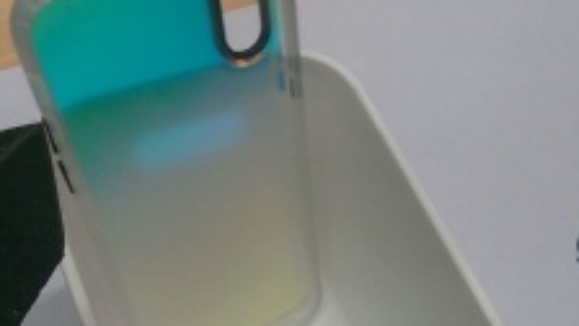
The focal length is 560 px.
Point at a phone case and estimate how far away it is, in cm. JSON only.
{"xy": [171, 107], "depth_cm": 16.4}
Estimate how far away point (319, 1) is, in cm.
32.2
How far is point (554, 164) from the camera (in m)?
0.293
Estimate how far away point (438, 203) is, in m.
0.271
